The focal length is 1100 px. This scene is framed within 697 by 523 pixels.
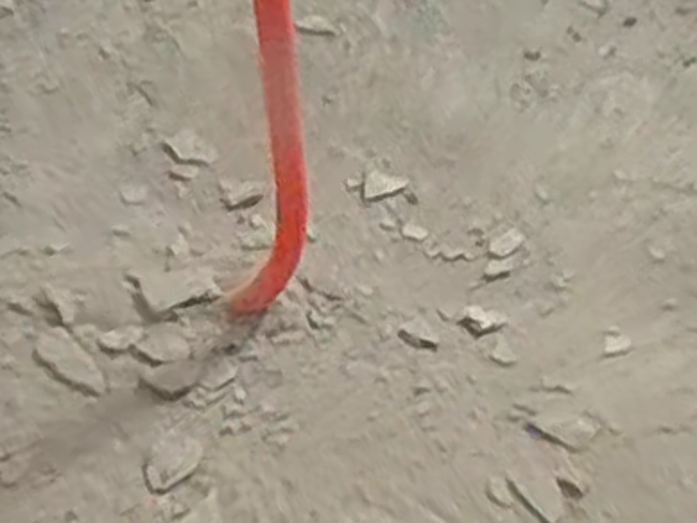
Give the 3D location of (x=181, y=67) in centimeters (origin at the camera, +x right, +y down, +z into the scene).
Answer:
(-14.3, -16.7, 92.9)

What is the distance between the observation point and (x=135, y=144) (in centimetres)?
85.3

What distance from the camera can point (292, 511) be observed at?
0.651 metres

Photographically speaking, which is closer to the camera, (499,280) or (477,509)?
(477,509)

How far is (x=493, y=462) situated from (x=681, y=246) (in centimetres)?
24.0

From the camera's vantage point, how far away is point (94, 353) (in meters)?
0.706

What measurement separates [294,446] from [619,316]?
9.53 inches

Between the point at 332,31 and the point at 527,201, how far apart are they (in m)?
0.248

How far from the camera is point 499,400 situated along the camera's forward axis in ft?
2.319

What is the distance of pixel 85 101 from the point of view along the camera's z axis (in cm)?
88.0

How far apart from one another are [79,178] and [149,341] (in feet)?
0.566

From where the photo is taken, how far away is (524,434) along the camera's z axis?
27.19 inches

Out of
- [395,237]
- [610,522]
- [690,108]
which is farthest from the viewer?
[690,108]

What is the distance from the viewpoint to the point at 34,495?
2.084 feet

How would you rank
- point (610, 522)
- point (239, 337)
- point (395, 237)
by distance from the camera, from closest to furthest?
point (610, 522)
point (239, 337)
point (395, 237)

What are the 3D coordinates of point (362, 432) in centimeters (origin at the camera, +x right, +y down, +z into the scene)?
(0.8, 10.6, 69.1)

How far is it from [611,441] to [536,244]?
16.4 cm

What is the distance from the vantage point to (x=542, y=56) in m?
0.942

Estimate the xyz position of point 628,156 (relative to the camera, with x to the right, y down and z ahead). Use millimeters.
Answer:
(217, -82, 869)

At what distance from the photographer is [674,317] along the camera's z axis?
0.758 metres

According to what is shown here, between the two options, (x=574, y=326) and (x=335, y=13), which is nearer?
(x=574, y=326)

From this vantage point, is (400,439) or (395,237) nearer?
(400,439)
